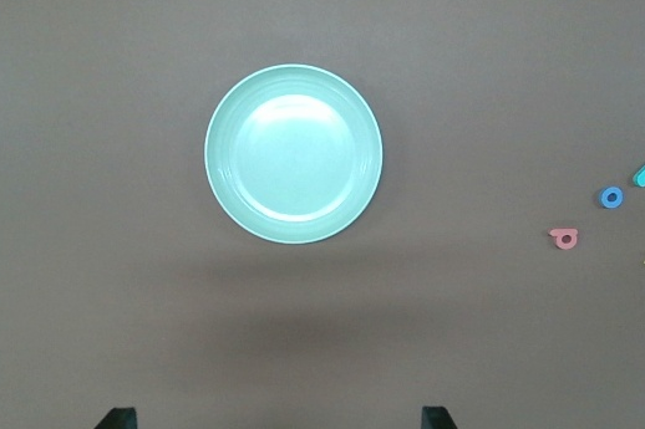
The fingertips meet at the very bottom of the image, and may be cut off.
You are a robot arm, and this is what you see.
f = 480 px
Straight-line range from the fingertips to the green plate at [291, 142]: 0.42 meters.
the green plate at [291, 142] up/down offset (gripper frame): Up: 0.13 meters.
